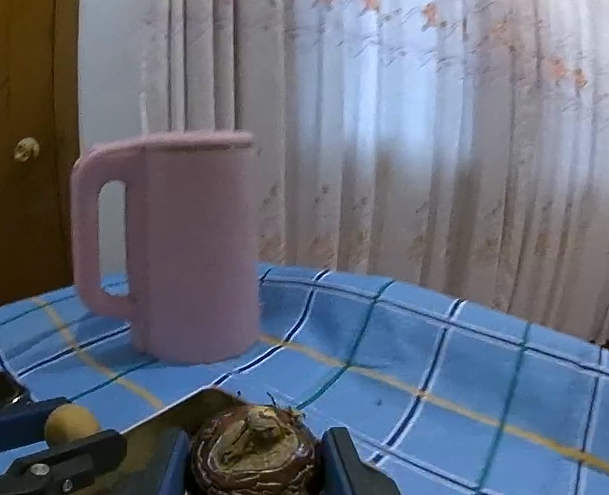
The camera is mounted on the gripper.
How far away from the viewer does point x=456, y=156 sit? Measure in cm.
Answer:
126.7 cm, roughly.
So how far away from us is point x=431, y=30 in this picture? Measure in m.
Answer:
Maybe 1.120 m.
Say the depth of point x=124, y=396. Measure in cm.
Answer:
I'd say 32.3 cm.
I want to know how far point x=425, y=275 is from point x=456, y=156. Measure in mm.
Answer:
Looks like 391 mm.
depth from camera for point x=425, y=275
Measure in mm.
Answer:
Roughly 1346 mm from the viewpoint.
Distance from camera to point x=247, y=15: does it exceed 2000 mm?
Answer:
no
